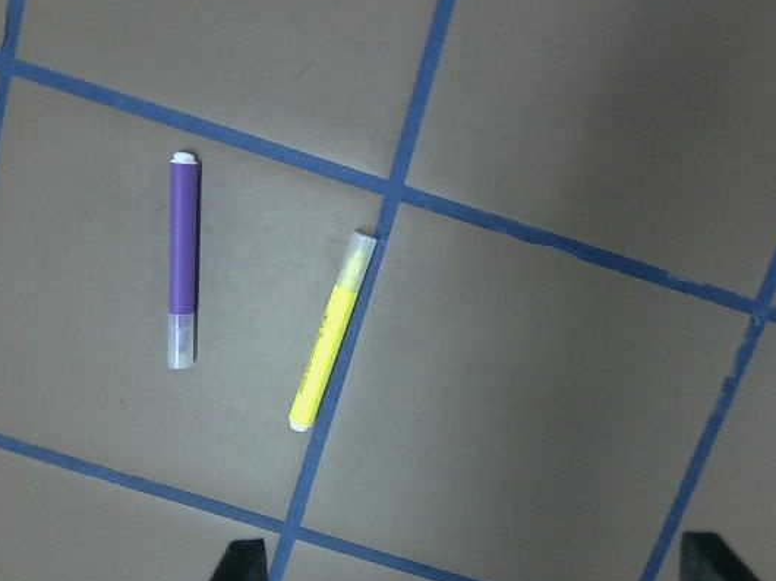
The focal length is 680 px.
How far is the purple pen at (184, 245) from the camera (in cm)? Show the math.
Real span ≈ 13.4 cm
Endpoints: (183, 368), (185, 153)
Apparent span = √((185 − 183)² + (368 − 153)²) = 215 px
Distance from the camera = focal length × real span ÷ apparent span = 680 × 13.4 ÷ 215 = 42.4 cm
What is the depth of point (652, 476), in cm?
45.0
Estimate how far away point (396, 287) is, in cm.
42.6
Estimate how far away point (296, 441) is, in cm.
44.8
